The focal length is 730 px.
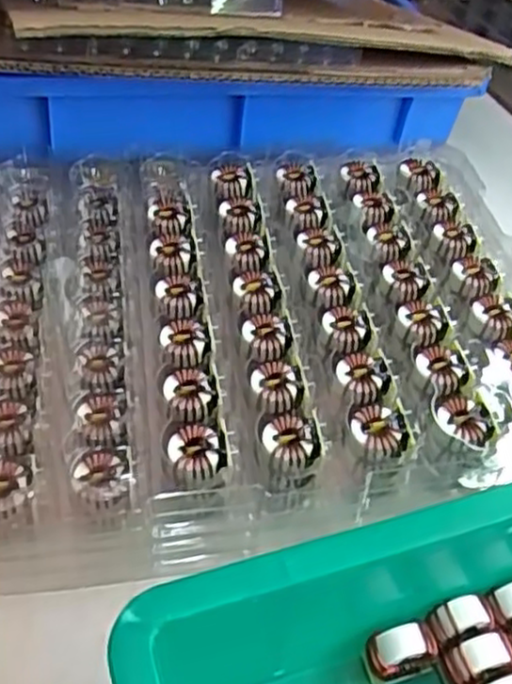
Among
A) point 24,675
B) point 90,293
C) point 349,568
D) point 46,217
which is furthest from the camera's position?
point 46,217

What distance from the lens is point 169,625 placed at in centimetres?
23.0

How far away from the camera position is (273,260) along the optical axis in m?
0.397

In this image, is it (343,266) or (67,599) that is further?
(343,266)

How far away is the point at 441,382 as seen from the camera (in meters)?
0.347

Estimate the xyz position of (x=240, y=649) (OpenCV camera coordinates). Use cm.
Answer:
(-0.5, 10.5, 25.3)

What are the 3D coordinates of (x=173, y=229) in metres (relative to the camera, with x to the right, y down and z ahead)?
(-0.047, -0.064, 0.410)

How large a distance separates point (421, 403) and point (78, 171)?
0.252 meters

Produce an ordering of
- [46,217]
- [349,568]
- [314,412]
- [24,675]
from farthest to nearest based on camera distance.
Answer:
[46,217] > [314,412] > [24,675] > [349,568]

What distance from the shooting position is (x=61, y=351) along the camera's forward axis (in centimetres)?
36.2

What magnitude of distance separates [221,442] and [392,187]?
22.6 cm

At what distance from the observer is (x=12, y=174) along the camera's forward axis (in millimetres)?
440

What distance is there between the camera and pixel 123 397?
1.128 feet

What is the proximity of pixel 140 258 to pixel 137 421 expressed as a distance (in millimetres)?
103

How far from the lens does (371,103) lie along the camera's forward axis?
514 mm

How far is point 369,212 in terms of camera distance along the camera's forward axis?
0.433 m

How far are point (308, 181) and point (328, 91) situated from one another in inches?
3.24

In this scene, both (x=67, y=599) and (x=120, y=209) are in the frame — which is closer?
(x=67, y=599)

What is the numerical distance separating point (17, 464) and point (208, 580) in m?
0.121

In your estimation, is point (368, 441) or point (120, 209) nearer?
point (368, 441)

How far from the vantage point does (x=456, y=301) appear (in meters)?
0.388

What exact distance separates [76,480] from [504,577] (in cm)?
18.1

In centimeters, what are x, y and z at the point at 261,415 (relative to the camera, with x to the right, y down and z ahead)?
(0.2, 3.3, 32.9)
